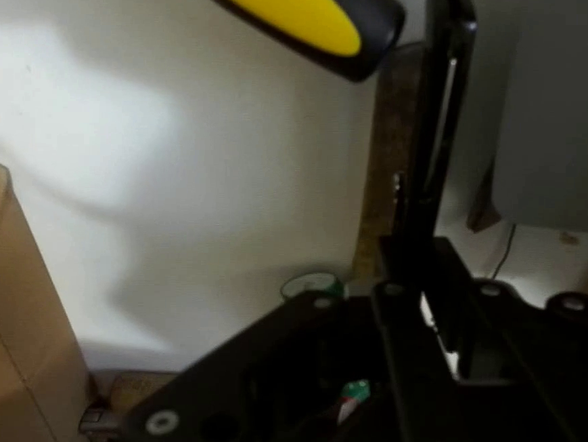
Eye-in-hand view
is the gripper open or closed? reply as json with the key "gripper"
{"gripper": "closed"}
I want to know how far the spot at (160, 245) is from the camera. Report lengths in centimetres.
I'd say 21.2 cm.
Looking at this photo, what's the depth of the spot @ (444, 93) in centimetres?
11.4 cm, roughly.
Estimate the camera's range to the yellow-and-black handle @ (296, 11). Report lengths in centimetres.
Depth: 12.3 cm.
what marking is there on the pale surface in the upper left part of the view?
soft grey shadows and a bright patch
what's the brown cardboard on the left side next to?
it's next to a pale, whitish surface.
